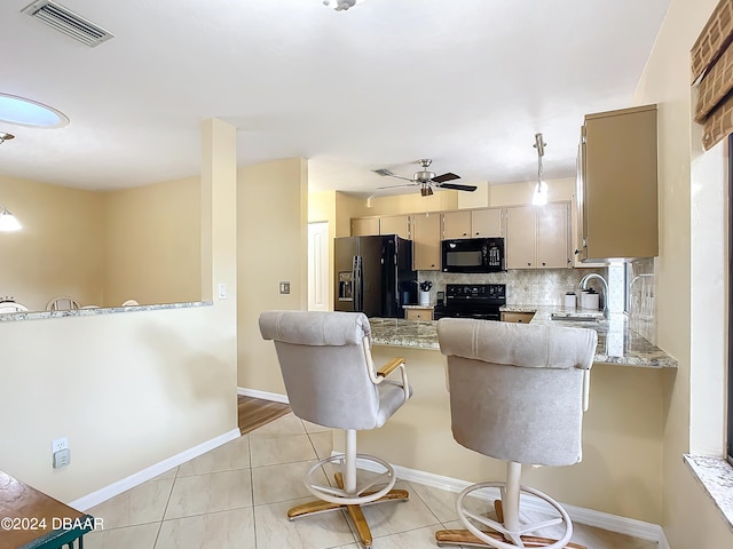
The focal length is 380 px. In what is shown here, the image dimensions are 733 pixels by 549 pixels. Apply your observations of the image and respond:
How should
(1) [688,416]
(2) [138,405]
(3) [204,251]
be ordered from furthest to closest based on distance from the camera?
(3) [204,251]
(2) [138,405]
(1) [688,416]

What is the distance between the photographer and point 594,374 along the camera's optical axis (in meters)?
1.80

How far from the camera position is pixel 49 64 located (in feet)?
6.97

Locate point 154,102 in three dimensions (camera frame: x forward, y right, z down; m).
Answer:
(2.62, -1.48, -1.20)

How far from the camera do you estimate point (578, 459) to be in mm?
1342

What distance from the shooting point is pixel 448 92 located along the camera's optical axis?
2.48 m

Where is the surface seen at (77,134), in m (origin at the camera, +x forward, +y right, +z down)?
(3.18, -2.44, -1.18)

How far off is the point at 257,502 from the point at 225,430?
0.98 meters

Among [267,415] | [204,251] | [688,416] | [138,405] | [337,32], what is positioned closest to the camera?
[688,416]

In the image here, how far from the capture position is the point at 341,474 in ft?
7.21

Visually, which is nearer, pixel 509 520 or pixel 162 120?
pixel 509 520

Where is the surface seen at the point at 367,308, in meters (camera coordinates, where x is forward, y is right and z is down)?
(4.66, 0.01, 0.42)

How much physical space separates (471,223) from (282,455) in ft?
11.8

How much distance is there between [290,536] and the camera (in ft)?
5.78

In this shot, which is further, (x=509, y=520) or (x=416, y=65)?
(x=416, y=65)

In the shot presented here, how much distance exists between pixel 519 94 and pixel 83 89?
2.84 m

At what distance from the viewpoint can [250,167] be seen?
4082 millimetres

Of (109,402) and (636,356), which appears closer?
(636,356)

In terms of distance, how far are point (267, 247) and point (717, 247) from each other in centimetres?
347

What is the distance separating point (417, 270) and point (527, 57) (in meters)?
3.44

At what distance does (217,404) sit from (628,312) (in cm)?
320

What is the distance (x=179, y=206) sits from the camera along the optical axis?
4742 millimetres

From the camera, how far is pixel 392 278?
4.73 meters
